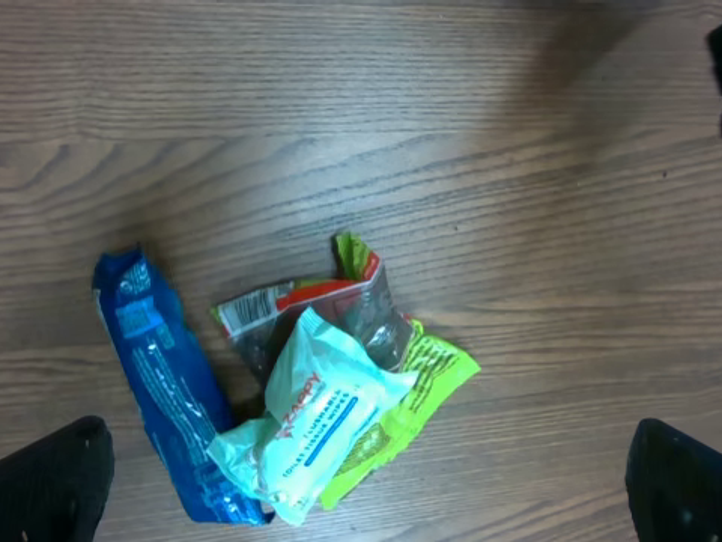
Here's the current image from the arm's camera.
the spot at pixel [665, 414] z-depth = 15.6 in
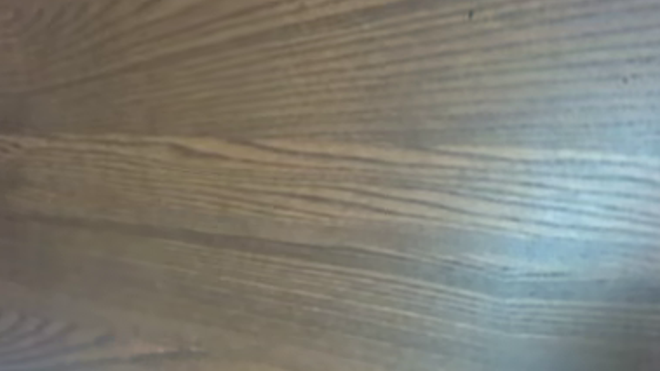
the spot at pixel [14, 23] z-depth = 22.7 in
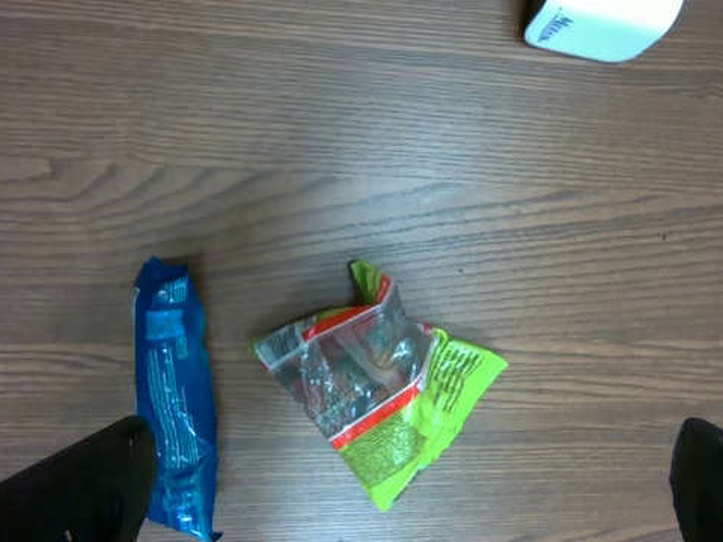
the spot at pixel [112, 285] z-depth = 13.8 in
